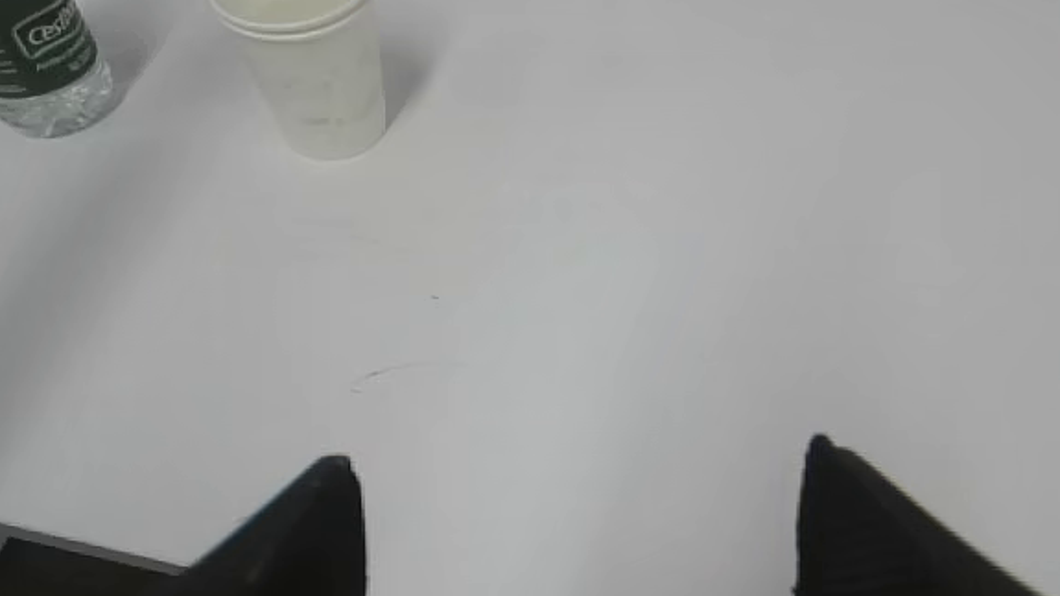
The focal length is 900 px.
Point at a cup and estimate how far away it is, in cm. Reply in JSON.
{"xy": [308, 41], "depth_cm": 37.4}
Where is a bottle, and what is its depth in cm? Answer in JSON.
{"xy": [45, 41], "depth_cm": 42.6}
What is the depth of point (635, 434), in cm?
38.3
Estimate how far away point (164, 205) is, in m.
0.452
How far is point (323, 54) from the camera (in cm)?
38.6
